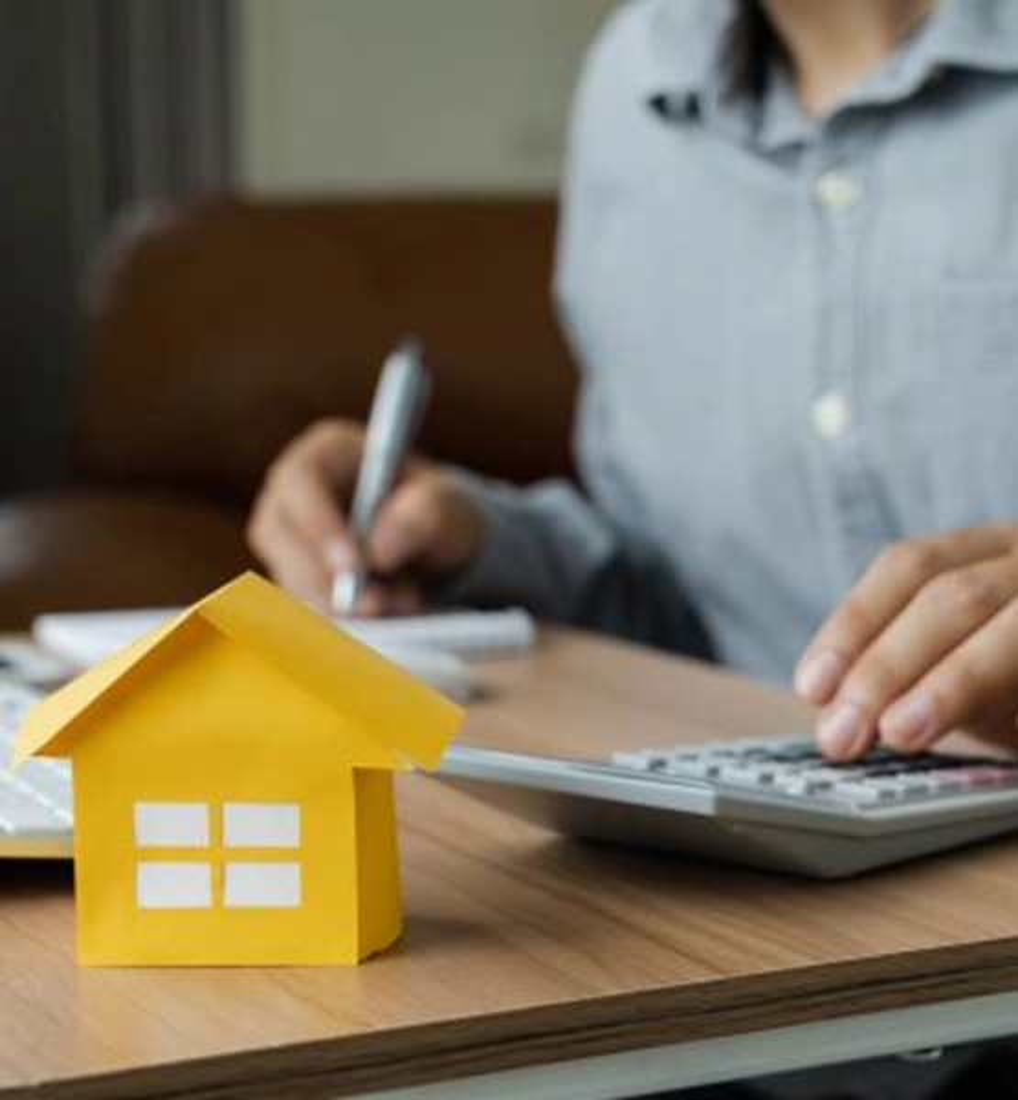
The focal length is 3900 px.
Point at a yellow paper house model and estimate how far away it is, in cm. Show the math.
Position in the image: (239, 787)
Endpoints: (81, 959), (364, 648)
Apparent size = sqrt((364 - 81)**2 + (959 - 648)**2) = 420 px
Physical size ~ 11.0 cm
Distance = focal length * physical size / apparent size = 3900 * 11.0 / 420 = 102.1 cm
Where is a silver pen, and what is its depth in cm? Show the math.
Position in the image: (384, 453)
Endpoints: (340, 611), (413, 340)
Apparent size = sqrt((413 - 340)**2 + (611 - 340)**2) = 281 px
Physical size ~ 11.5 cm
Distance = focal length * physical size / apparent size = 3900 * 11.5 / 281 = 159.6 cm
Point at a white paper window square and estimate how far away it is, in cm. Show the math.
Position in the image: (261, 825)
Endpoints: (222, 824), (299, 825)
Apparent size = sqrt((299 - 222)**2 + (825 - 824)**2) = 77 px
Physical size ~ 2.0 cm
Distance = focal length * physical size / apparent size = 3900 * 2.0 / 77 = 101.3 cm
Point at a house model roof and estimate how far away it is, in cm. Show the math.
Position in the image: (283, 649)
Endpoints: (33, 708), (459, 708)
Apparent size = 459 - 33 = 426 px
Physical size ~ 11.1 cm
Distance = focal length * physical size / apparent size = 3900 * 11.1 / 426 = 101.6 cm
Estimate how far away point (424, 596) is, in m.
1.613
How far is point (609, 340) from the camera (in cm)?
177.0
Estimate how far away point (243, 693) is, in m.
1.013
